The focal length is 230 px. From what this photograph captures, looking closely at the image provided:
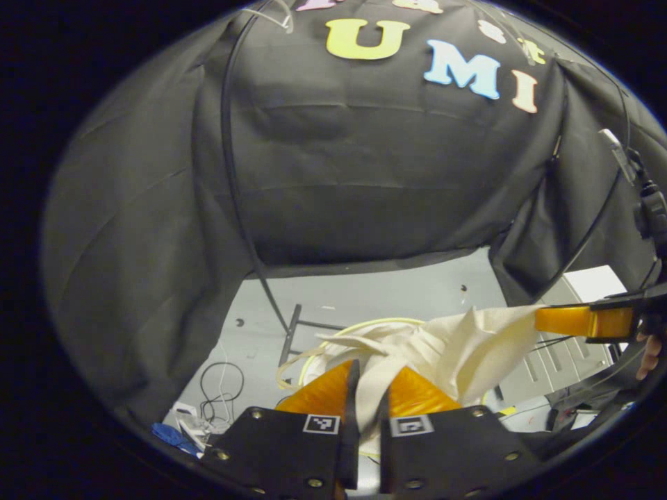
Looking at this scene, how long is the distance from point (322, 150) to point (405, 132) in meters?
0.342

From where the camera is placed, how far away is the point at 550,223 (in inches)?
33.45

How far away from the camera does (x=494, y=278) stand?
117.8 centimetres

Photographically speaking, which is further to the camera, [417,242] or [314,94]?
[417,242]

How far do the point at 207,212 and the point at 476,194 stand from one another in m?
1.367

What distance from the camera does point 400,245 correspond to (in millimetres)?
1219

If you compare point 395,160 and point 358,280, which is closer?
point 395,160

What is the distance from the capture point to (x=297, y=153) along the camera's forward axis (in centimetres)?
81.8

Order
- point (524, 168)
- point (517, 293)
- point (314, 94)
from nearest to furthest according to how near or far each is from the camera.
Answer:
1. point (314, 94)
2. point (524, 168)
3. point (517, 293)

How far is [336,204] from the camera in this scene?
1.001 meters

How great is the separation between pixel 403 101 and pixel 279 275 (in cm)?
117.3

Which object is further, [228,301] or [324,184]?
[228,301]

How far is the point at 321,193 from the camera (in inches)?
37.62

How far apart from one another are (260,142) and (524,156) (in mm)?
1302

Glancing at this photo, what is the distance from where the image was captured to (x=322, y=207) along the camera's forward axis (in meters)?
1.012

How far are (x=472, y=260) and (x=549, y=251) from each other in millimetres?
557

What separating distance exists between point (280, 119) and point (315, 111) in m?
0.138

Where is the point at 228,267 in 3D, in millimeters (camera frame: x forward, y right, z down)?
(1190, -612, 107)

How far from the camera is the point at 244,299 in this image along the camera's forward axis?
123.4cm

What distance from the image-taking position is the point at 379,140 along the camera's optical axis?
77.5cm

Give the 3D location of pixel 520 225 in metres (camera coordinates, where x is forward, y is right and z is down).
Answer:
(1.042, 1.174, -0.191)

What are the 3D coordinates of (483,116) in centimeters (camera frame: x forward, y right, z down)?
(63.7, 61.7, -68.5)

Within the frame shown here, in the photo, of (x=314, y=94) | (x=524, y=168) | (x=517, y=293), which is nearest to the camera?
(x=314, y=94)
